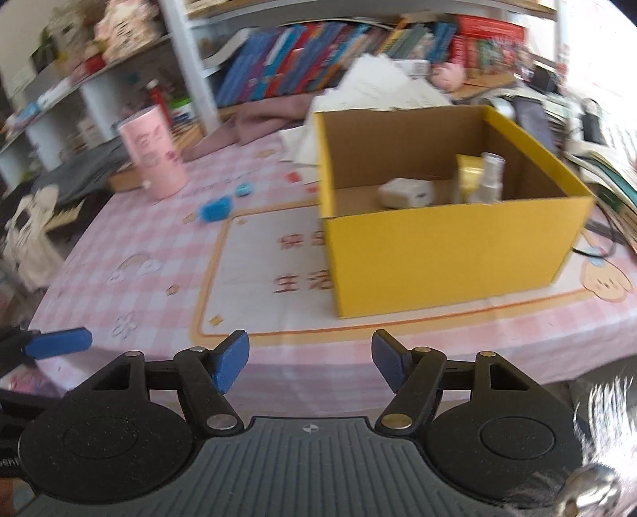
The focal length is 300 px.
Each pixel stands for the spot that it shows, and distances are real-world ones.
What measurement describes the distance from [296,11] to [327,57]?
23.4 centimetres

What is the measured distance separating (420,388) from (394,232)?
0.136m

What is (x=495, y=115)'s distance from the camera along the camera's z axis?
0.945 feet

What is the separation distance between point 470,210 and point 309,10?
831 millimetres

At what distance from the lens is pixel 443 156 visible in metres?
0.360

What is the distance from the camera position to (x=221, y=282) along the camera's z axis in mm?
326

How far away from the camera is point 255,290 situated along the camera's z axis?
31.1 centimetres

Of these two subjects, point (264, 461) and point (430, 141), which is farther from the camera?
point (430, 141)

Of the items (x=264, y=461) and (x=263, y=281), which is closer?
(x=264, y=461)

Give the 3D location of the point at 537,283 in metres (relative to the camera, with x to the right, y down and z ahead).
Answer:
(0.232, 0.018, 0.237)

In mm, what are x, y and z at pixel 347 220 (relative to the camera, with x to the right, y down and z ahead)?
(24, -28, 185)

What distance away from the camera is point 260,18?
2.132 ft

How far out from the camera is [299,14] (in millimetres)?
629

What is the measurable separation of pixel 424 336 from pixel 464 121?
283 millimetres

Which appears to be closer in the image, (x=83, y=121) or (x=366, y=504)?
(x=366, y=504)

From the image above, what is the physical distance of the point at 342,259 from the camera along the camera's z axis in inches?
8.33

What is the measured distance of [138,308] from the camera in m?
0.322

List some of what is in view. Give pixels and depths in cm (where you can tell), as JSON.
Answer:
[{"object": "pink cylinder", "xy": [153, 153], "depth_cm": 43.2}, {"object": "small clear bottle", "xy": [490, 175]}, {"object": "white adapter", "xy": [405, 192], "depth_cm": 31.9}, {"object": "yellow cardboard box", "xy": [445, 254], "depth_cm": 20.6}]
